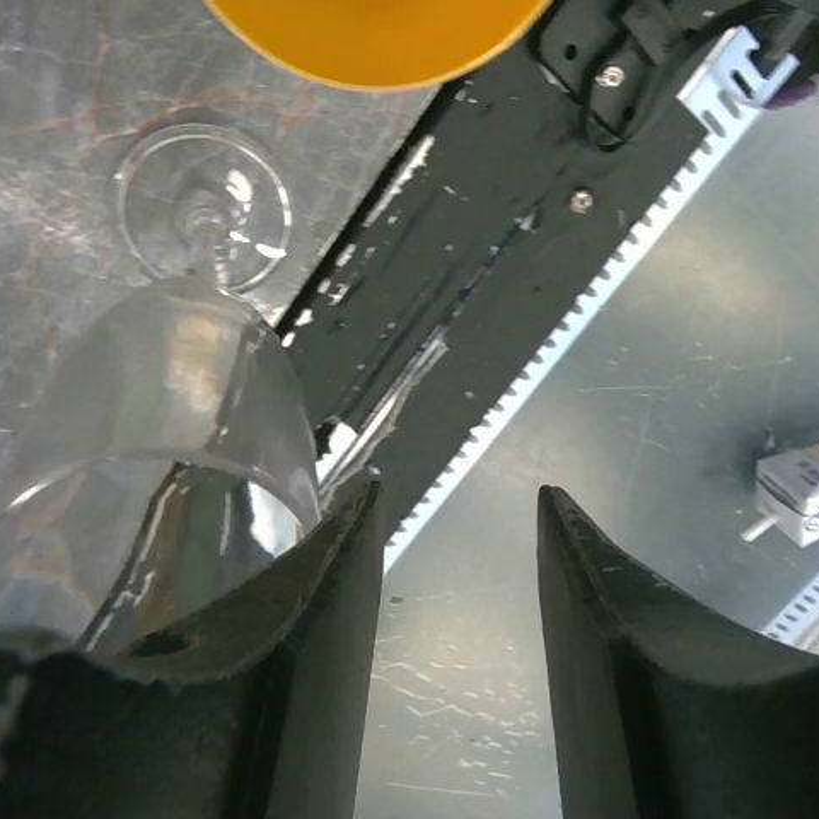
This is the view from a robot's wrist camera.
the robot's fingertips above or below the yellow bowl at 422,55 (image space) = below
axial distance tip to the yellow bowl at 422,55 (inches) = 2.5
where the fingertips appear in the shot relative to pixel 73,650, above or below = above
